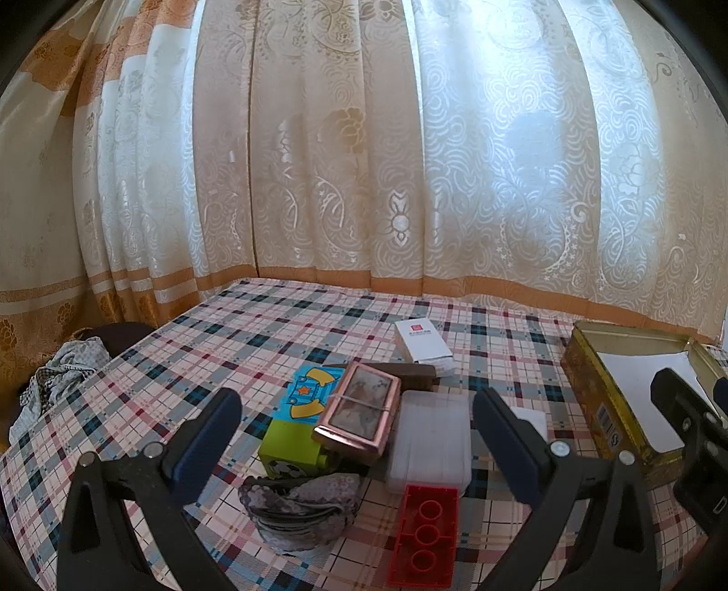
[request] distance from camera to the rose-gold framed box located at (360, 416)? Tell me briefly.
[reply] 0.166 m, roughly.
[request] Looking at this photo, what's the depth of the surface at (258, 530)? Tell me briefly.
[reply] Roughly 0.107 m.
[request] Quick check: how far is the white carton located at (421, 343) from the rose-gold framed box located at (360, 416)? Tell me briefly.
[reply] roughly 0.124 m
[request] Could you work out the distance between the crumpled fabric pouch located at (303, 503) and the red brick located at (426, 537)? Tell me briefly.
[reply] ~0.070 m
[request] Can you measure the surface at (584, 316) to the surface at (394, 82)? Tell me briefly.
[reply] About 0.456 m, straight-line.
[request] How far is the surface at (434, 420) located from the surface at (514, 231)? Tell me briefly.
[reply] They're about 0.318 m apart.
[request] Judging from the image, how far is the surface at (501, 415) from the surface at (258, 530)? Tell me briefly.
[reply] Estimated: 0.132 m.
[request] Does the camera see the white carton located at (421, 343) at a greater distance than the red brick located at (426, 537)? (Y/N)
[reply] Y
